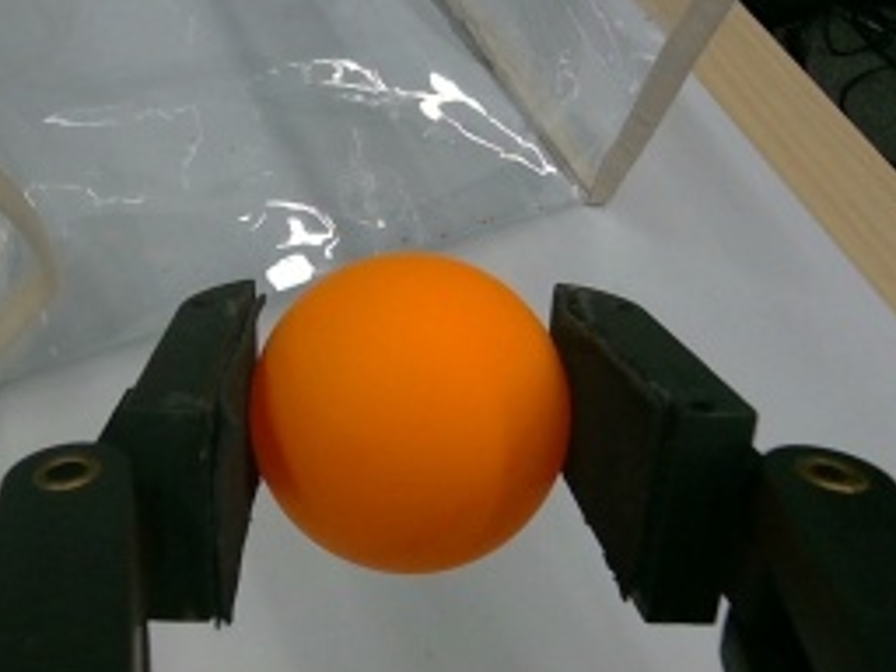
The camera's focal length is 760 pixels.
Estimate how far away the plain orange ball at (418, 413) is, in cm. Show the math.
Physical size ≈ 3.7 cm
Opposite edges: (253, 413), (568, 413)
Size in the image = 568 - 253 = 315 px
Depth = focal length * physical size / size in the image = 760 * 3.7 / 315 = 8.9 cm
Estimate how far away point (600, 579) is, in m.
0.227
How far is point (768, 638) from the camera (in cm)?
6.6
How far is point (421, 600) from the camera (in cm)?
21.5
